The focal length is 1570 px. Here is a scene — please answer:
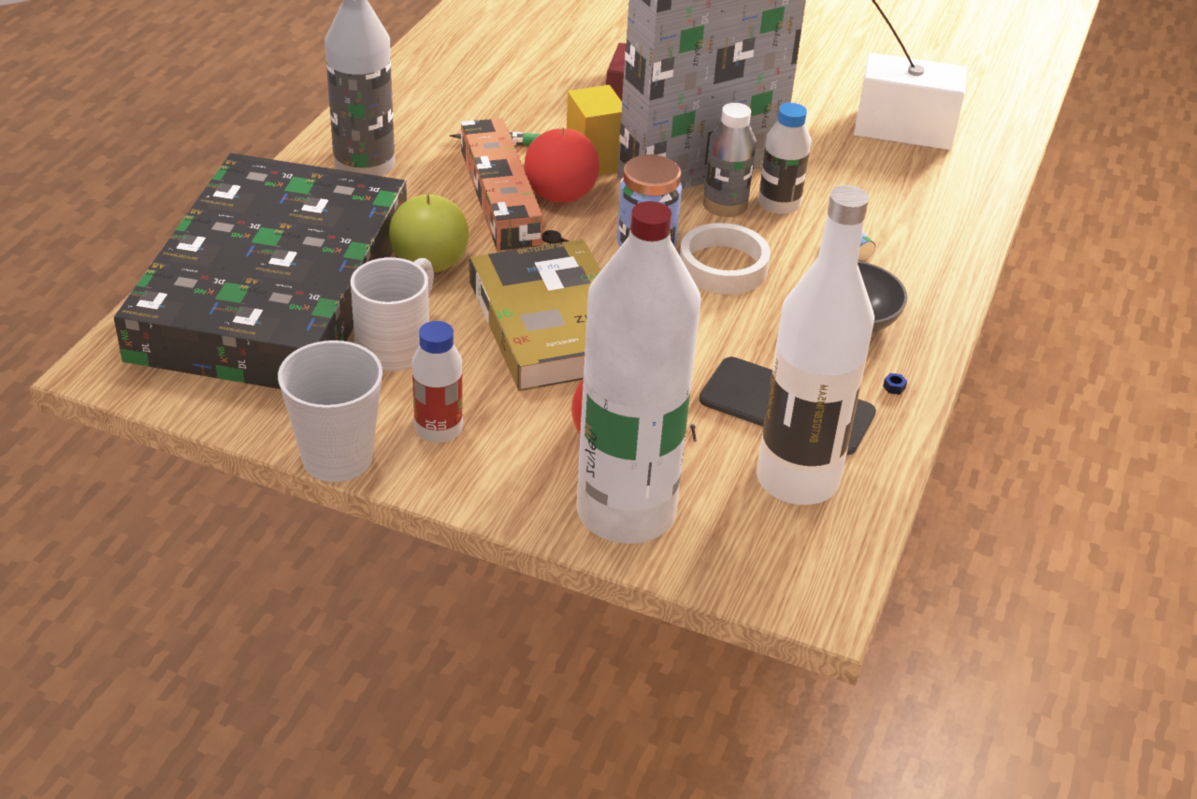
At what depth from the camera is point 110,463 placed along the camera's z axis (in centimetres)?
245.0

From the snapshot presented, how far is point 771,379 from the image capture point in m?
1.34

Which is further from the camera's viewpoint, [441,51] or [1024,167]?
[441,51]

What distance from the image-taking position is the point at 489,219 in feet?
5.49

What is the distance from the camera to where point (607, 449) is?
128.3cm

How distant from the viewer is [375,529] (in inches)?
93.38

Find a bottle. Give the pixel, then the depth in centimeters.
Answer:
(637,384), 122.9 centimeters

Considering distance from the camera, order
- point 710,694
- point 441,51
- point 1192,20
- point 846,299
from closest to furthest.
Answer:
1. point 846,299
2. point 441,51
3. point 710,694
4. point 1192,20

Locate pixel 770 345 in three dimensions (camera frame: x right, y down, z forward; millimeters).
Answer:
(170, -53, 1559)

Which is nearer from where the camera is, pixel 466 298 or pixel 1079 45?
pixel 466 298

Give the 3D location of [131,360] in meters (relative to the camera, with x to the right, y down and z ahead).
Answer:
(-0.441, -0.037, 1.488)

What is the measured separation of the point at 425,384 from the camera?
1386 mm

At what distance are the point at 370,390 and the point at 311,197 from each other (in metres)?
0.36

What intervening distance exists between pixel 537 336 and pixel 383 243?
214 mm

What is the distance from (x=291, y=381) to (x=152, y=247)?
1.63 meters

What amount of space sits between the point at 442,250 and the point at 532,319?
130 millimetres

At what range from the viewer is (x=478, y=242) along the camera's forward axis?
1666 millimetres

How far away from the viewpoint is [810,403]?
1315mm
